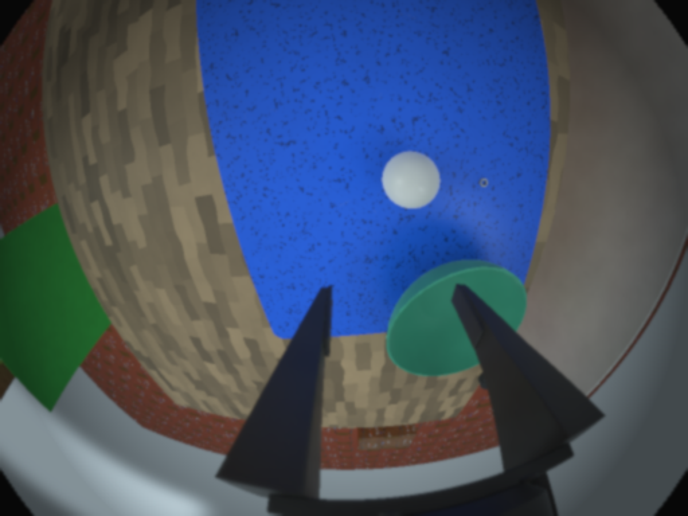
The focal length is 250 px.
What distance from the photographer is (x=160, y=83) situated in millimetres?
192

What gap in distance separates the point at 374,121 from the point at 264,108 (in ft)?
0.38

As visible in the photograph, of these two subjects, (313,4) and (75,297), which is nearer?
(313,4)

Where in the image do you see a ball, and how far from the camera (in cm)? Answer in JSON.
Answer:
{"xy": [410, 179], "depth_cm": 20.6}

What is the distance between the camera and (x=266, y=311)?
0.36m

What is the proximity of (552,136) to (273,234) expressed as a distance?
38.6 cm

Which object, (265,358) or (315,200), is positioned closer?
(315,200)

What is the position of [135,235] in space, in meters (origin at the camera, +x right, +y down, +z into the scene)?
(-0.326, -0.035, 0.295)

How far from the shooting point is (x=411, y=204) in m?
0.22

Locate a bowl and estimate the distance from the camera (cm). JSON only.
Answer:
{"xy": [436, 321], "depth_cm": 35.8}

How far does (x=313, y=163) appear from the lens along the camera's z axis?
0.25 m

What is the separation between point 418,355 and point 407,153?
0.28 metres

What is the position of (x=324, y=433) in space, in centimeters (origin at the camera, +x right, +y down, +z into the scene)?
(-19.6, 176.4, 208.9)

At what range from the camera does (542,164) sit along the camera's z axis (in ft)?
0.78

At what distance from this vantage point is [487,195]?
26.4 centimetres

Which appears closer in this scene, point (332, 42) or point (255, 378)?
point (332, 42)

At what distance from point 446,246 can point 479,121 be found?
0.16m

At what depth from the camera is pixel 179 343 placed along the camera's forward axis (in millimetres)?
416

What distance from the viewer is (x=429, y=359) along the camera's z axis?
0.34m
